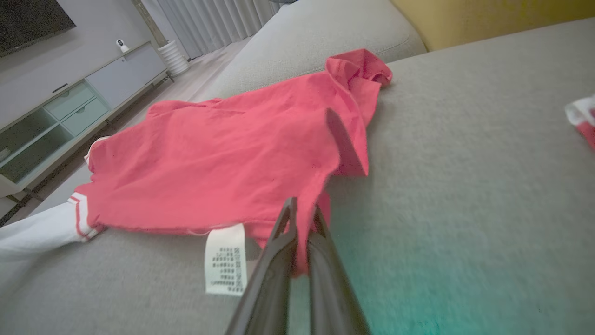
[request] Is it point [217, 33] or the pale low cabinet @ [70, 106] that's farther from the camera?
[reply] point [217, 33]
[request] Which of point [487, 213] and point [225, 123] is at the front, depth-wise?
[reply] point [487, 213]
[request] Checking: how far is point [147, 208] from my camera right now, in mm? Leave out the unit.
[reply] 196
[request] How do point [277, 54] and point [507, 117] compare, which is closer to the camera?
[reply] point [507, 117]
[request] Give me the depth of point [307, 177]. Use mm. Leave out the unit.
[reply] 132
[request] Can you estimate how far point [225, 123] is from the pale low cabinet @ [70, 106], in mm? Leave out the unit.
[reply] 2394
